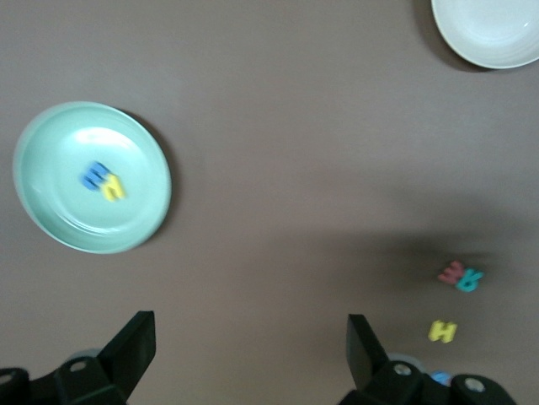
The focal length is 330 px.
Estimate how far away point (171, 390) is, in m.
0.53
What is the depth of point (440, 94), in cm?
44.1
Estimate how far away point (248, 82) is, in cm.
43.1
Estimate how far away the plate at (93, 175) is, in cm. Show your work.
Actual size ≈ 20.1 cm
Edges: (13, 177), (169, 177)
Size in the image = 169 − 13 = 156 px
Distance from the camera = focal length × actual size ÷ size in the image = 330 × 20.1 ÷ 156 = 42.5 cm
